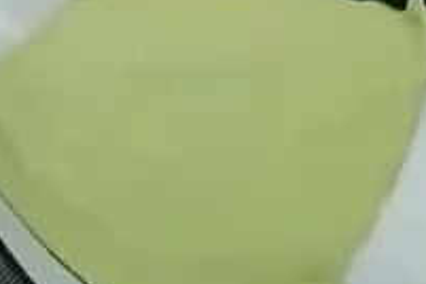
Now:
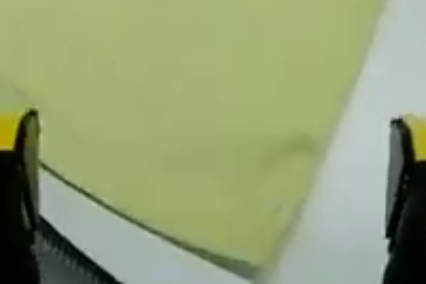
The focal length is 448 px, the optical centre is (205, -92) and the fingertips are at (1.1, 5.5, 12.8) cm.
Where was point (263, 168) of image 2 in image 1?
out of view
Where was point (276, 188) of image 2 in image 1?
out of view
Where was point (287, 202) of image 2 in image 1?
out of view
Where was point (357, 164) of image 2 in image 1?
out of view
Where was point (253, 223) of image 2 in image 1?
out of view
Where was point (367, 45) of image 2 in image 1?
[396, 172]
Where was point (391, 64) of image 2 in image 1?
[420, 192]
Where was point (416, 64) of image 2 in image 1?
out of view
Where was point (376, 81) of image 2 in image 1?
[401, 210]
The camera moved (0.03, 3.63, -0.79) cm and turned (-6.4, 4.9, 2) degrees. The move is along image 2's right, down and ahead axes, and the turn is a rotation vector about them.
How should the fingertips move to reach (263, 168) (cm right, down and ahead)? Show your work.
In image 1: out of view, so can't triangulate
Estimated depth ~ 16.1 cm
Right of the camera ~ 2.4 cm
Down from the camera ~ 10.7 cm
Offset = (right, down, depth) - fingertips = (2.4, 10.7, 16.1) - (1.1, 5.5, 12.8) = (1.3, 5.2, 3.3) cm
Would closing now pinch that exact spot? no
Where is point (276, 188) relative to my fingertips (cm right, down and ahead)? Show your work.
In image 1: out of view, so can't triangulate
Estimated depth ~ 15.1 cm
Right of the camera ~ 2.8 cm
Down from the camera ~ 11.1 cm
Offset = (right, down, depth) - fingertips = (2.8, 11.1, 15.1) - (1.1, 5.5, 12.8) = (1.7, 5.6, 2.3) cm
Would closing now pinch that exact spot? no
